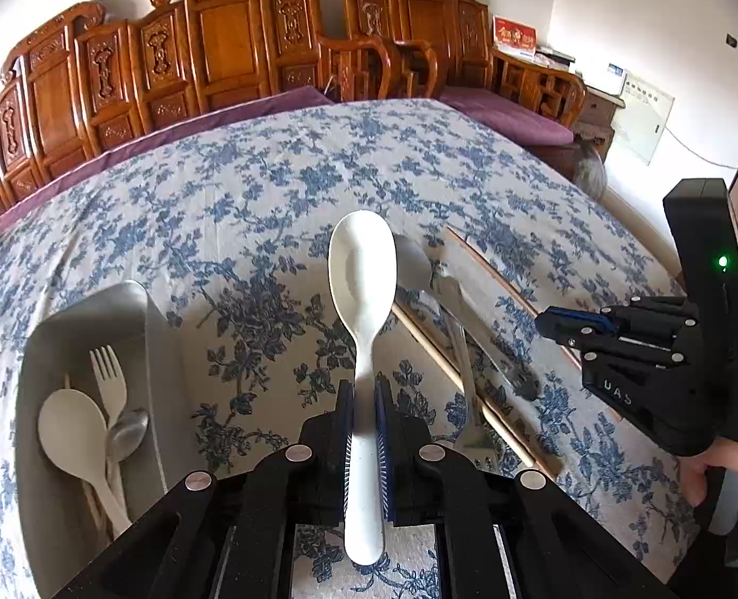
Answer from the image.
the spot at (279, 234) distance from lens:
28.1 cm
depth at the spot at (255, 380):
19.1 cm
range to the spot at (382, 575):
12.0 cm
front-most of the spot at (324, 61), the spot at (339, 505):
The spot at (339, 505)
